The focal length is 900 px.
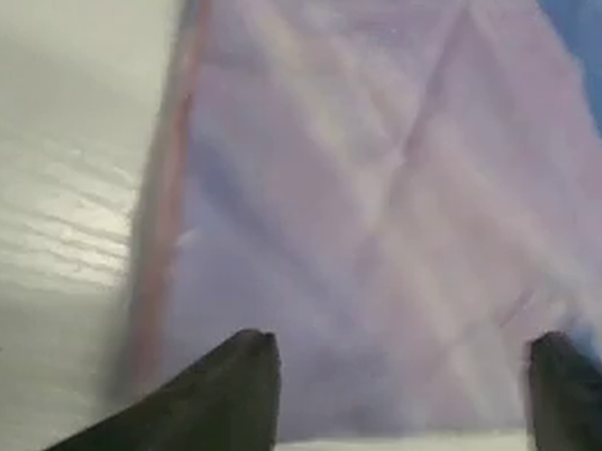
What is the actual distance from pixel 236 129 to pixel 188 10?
0.028 m

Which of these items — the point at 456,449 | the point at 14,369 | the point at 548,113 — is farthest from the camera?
the point at 548,113

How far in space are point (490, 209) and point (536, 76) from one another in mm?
44

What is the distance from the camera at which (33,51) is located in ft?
0.606

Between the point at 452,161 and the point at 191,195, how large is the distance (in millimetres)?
76

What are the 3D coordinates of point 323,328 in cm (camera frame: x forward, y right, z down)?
(21.6, 0.6, 2.5)

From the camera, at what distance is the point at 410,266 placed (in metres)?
0.231

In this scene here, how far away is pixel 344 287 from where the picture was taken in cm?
21.9

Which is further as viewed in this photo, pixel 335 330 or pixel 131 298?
pixel 335 330

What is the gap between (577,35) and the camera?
0.267m

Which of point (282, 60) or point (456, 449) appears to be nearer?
point (282, 60)

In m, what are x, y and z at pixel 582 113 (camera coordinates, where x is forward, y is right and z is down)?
(0.268, 0.087, -0.035)

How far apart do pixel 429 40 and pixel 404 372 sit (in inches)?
3.42

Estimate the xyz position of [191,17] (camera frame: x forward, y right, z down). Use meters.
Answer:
(0.202, -0.023, -0.045)

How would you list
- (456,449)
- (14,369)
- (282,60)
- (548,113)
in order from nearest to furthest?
(14,369) → (282,60) → (456,449) → (548,113)

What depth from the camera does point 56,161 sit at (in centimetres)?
18.7

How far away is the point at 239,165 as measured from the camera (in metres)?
0.204

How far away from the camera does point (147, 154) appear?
19.6 centimetres

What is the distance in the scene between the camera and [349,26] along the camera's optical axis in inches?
8.69

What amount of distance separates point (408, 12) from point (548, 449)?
0.140 metres

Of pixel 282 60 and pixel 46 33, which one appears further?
pixel 282 60

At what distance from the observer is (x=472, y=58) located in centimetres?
24.4

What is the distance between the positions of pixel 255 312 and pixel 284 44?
0.062 meters
